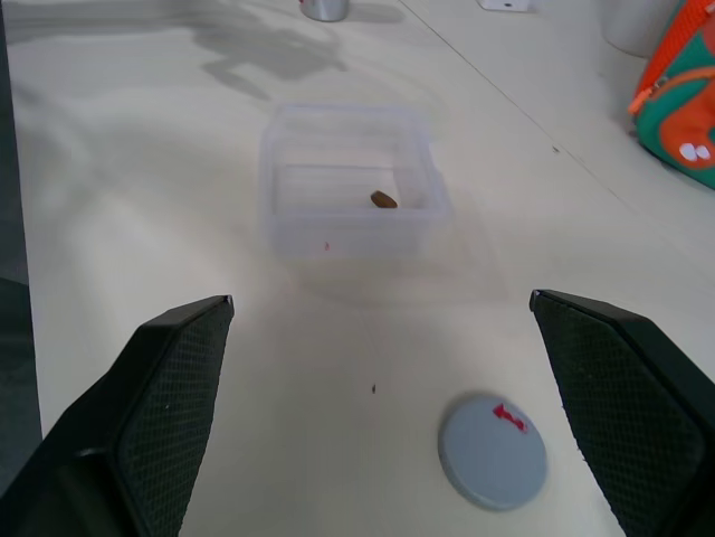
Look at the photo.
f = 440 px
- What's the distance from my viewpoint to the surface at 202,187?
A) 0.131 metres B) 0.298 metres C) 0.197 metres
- B) 0.298 metres
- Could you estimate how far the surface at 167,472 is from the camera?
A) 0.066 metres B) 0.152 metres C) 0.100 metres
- A) 0.066 metres
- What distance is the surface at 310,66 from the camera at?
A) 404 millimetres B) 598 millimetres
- A) 404 millimetres
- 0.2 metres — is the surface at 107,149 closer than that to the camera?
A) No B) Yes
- A) No
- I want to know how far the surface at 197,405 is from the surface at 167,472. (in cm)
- 1.5 centimetres
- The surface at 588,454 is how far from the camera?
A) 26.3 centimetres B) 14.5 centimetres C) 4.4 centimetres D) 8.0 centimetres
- D) 8.0 centimetres
